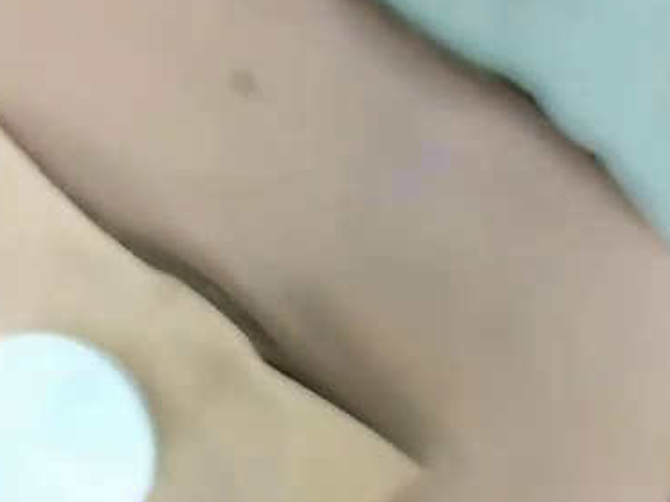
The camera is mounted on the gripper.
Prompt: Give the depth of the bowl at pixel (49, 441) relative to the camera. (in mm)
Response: I'd estimate 299 mm.

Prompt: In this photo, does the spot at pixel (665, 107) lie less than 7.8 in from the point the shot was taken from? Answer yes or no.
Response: No

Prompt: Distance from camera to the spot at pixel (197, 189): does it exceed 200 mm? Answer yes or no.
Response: Yes

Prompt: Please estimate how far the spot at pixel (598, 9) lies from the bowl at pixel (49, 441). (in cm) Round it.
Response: Roughly 38 cm in a straight line.

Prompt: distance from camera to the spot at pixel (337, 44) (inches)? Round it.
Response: It's about 13 in away.

